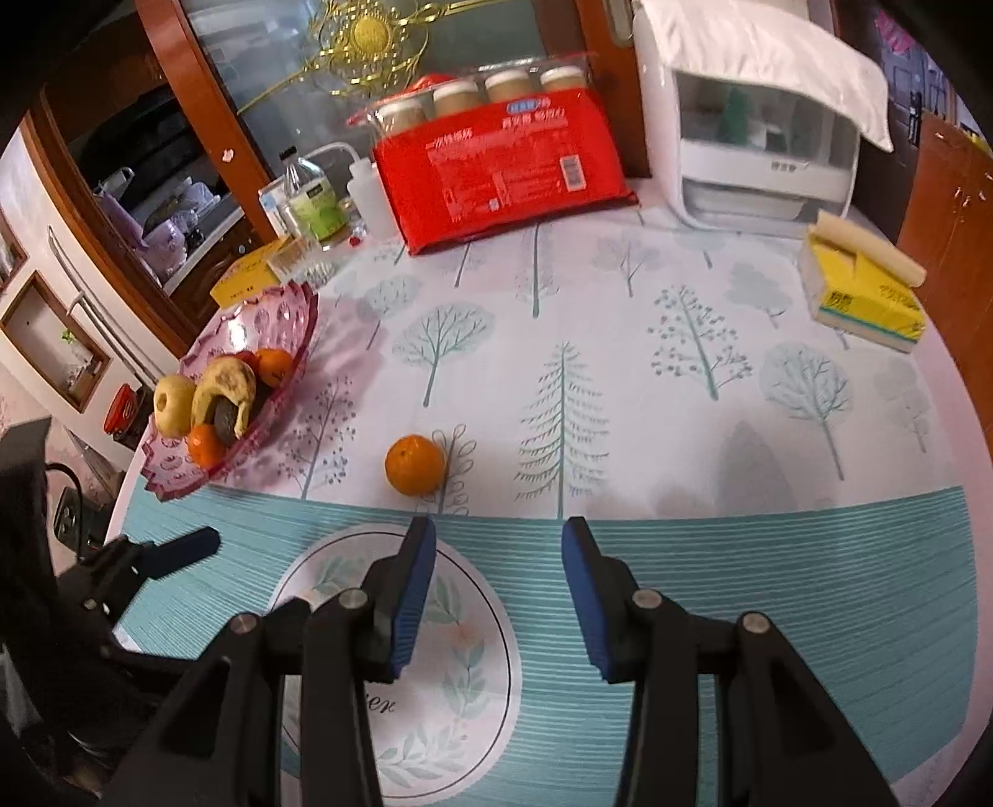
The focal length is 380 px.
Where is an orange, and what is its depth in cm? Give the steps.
Pixel: (415, 464)
Edge pixels: (384, 465), (445, 465)
Size in the image = 445 - 384 = 61 px
True size ≈ 4.1 cm
Distance = focal length × true size / size in the image = 380 × 4.1 / 61 = 25.5 cm
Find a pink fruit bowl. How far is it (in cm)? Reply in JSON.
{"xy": [280, 318], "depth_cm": 38.0}
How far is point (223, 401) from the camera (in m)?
0.290
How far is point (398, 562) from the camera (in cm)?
9.1
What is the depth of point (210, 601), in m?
0.247
